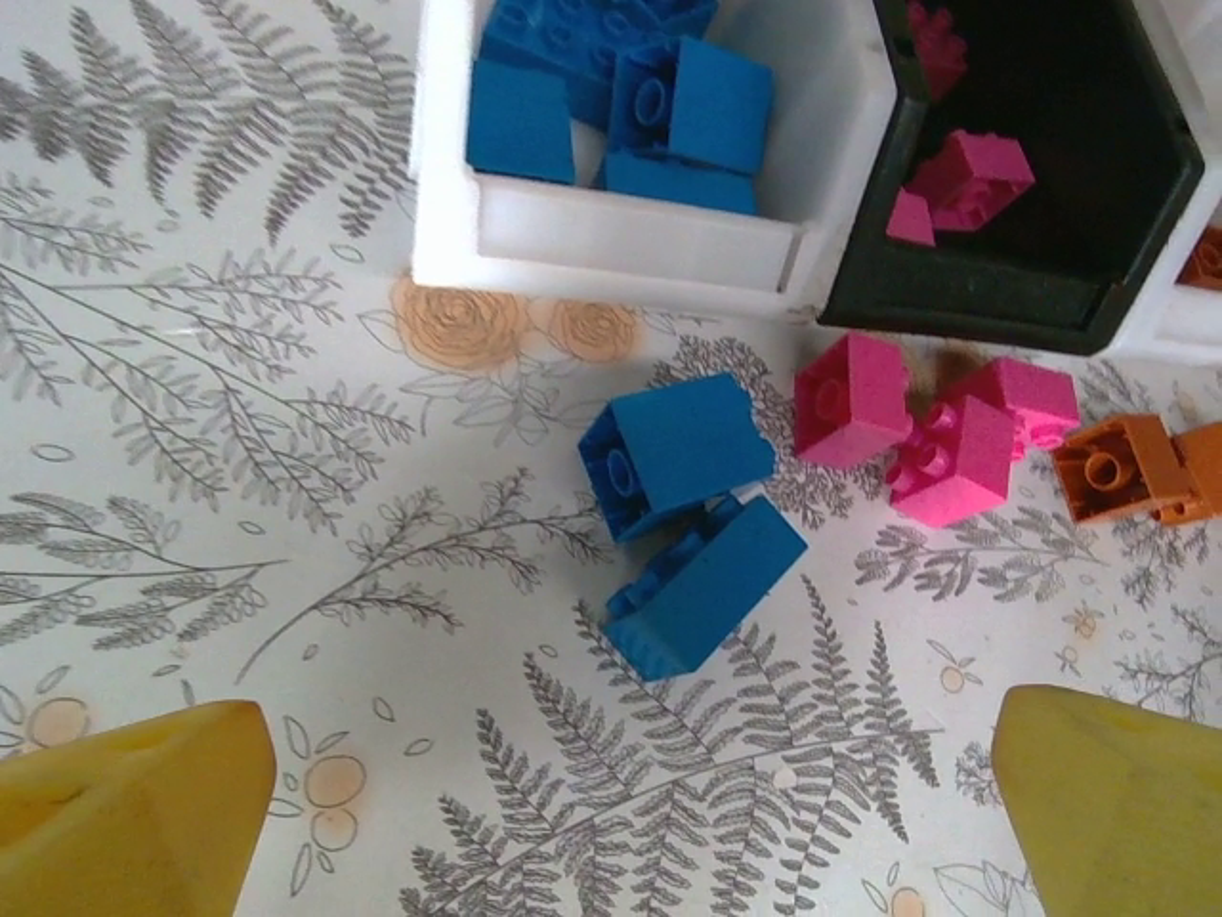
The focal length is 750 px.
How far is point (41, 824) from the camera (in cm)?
6.5
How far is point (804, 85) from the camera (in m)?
0.22
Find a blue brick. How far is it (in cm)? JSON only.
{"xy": [690, 100], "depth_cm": 21.6}
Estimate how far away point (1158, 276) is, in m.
0.25
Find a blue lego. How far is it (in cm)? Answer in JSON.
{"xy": [663, 449], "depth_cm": 19.1}
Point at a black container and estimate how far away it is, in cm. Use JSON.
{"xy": [1066, 77], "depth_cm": 26.7}
